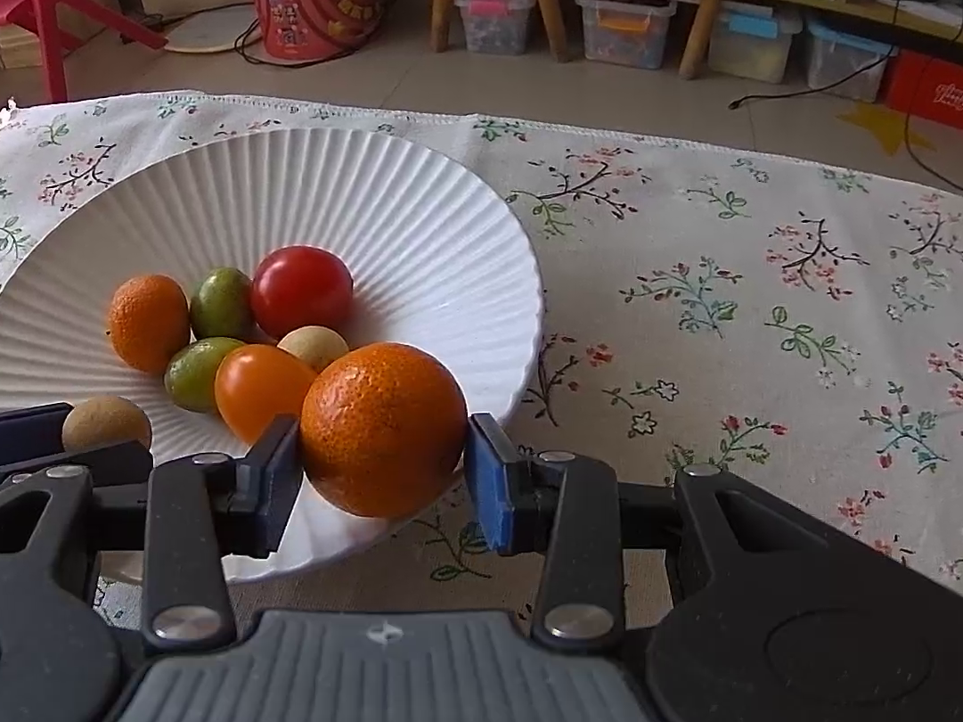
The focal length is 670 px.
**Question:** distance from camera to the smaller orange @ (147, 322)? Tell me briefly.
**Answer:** That's 225 mm.

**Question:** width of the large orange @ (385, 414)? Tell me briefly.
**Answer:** roughly 32 mm

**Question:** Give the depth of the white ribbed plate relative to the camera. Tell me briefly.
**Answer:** 244 mm, roughly.

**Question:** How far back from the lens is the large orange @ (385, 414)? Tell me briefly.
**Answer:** It's roughly 123 mm from the lens.

